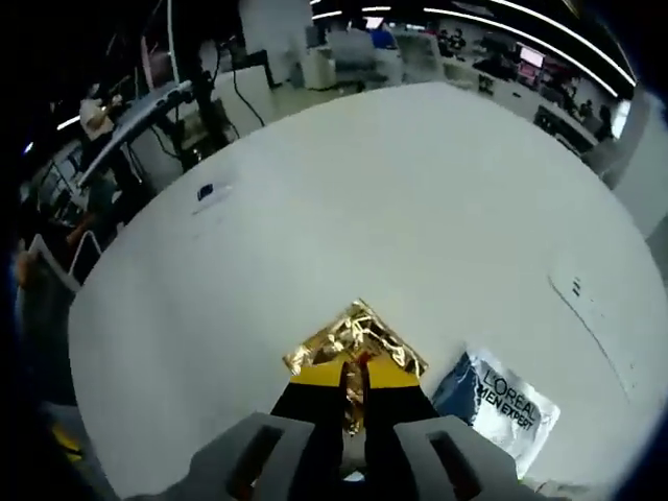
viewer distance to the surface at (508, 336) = 4.9 in
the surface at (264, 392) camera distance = 4.5 in
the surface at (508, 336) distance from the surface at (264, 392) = 6.8 in
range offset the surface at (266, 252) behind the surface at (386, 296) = 0.9 in
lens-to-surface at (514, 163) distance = 9.5 in
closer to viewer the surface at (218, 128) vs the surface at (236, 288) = the surface at (236, 288)
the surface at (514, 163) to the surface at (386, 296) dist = 11.8 in
